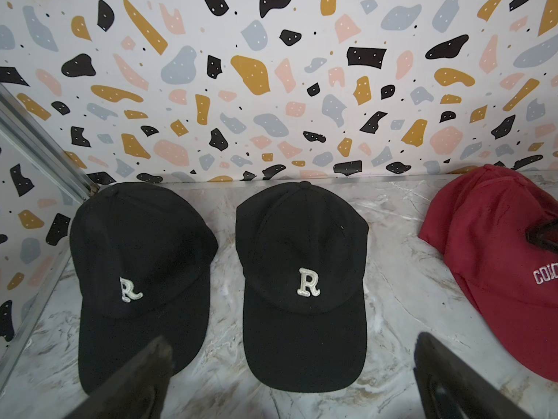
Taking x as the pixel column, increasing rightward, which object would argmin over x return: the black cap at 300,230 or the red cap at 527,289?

the black cap

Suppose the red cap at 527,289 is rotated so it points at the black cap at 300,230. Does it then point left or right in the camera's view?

left

